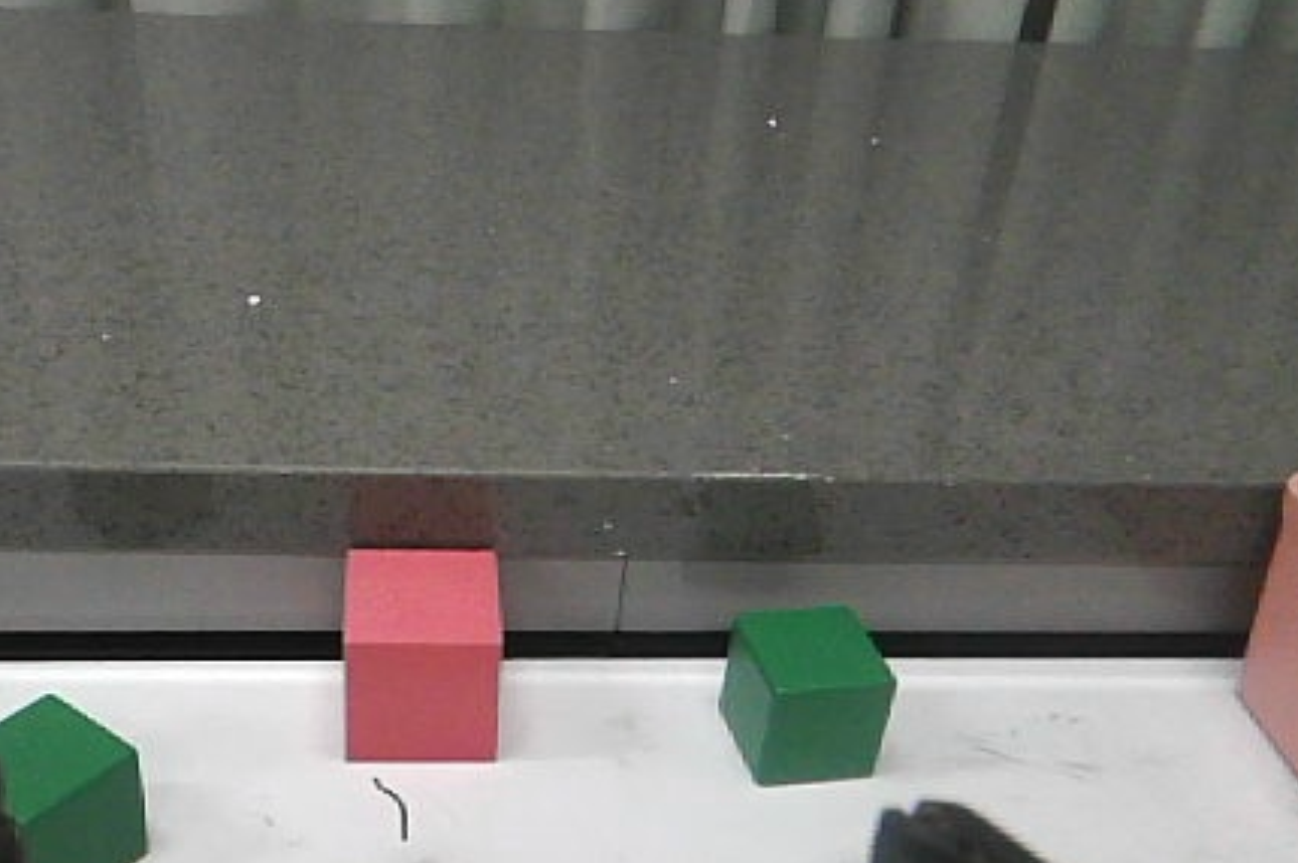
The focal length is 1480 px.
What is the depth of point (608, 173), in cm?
85.6
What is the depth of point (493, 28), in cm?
109.5
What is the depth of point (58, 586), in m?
0.610
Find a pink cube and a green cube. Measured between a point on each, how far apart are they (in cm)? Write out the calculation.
Pink cube: at (424, 608), depth ≈ 56.1 cm
Green cube: at (807, 683), depth ≈ 55.2 cm
Offset in the image plane ≈ 14.6 cm
Depth offset = 56.1 - 55.2 = 0.9 cm
Distance = √(offset in the image plane² + depth offset²) = √(14.6² + 0.9²) = 14.6 cm
